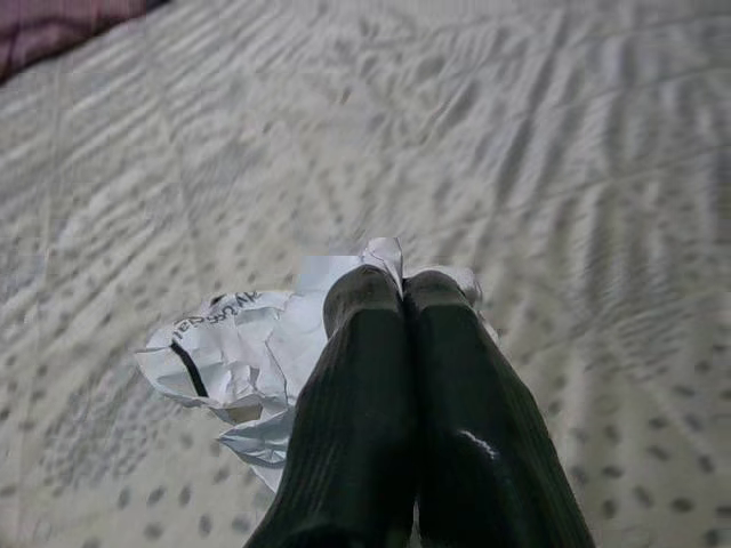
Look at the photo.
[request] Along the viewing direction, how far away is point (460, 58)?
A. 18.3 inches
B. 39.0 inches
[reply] A
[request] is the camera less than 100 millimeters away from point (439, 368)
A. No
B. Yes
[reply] B
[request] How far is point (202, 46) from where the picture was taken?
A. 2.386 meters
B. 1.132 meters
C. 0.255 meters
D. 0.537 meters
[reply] D
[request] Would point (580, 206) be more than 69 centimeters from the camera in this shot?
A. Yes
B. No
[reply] B
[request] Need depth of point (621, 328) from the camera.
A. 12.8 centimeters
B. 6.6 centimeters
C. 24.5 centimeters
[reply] C
